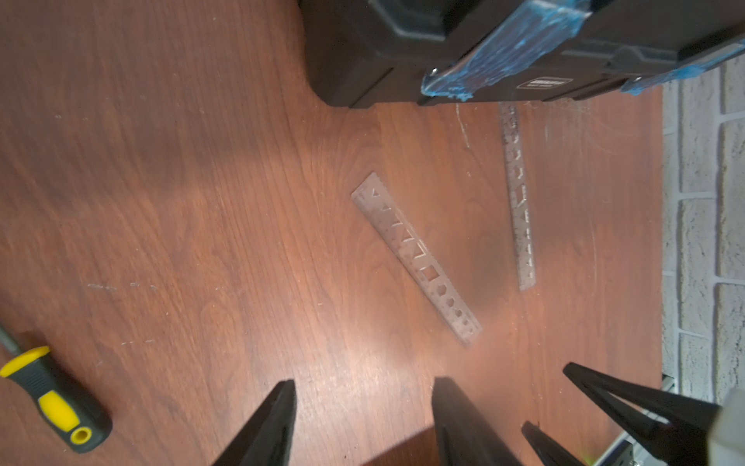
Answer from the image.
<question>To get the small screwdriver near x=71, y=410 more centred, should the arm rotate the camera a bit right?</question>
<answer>No</answer>
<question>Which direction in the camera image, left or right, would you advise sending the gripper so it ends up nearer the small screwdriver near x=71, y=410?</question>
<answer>Left</answer>
